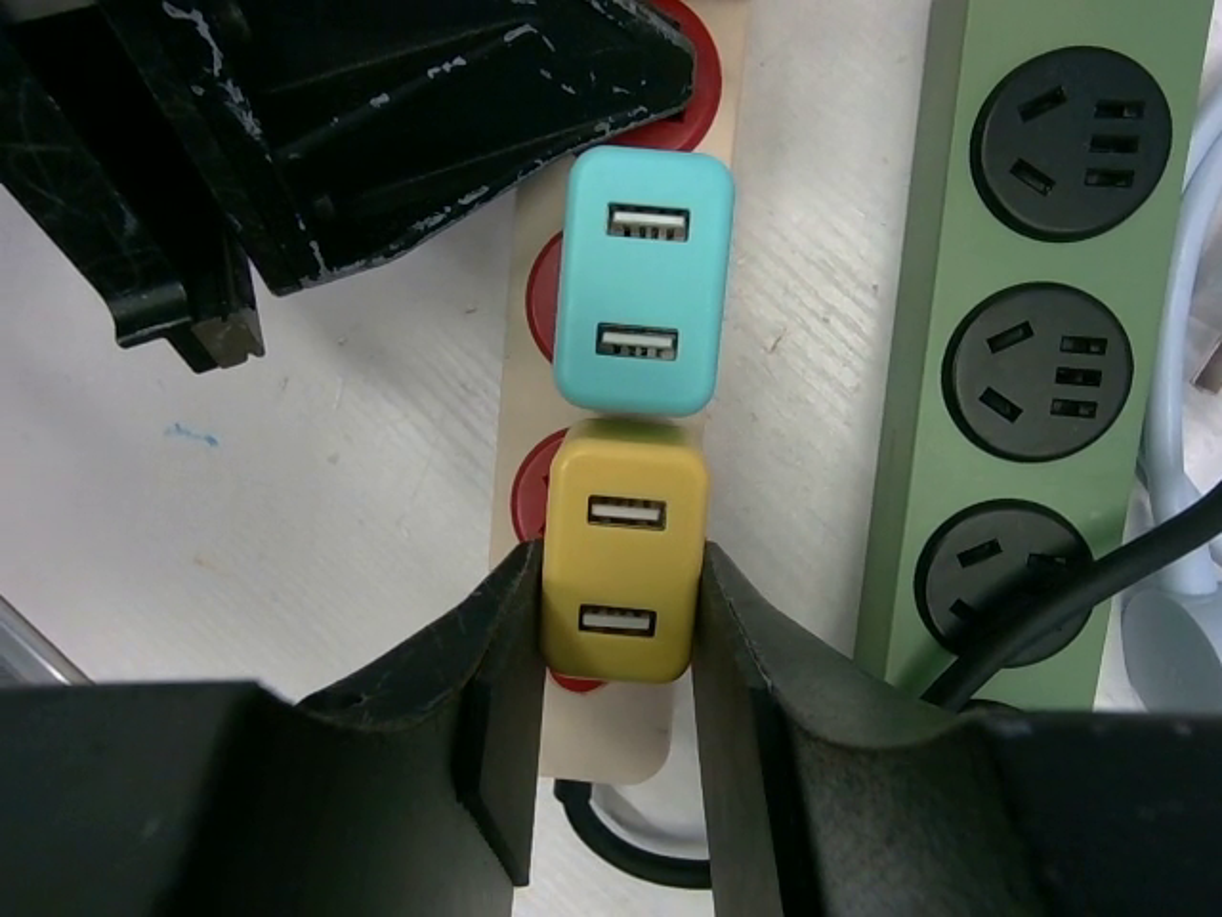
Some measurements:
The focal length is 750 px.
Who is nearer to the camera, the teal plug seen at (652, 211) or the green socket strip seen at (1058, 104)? The teal plug
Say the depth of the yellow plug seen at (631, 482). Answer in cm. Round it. 12 centimetres
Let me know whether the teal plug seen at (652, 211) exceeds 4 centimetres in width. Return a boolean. False
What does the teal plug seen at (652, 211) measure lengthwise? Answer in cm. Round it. 4 centimetres
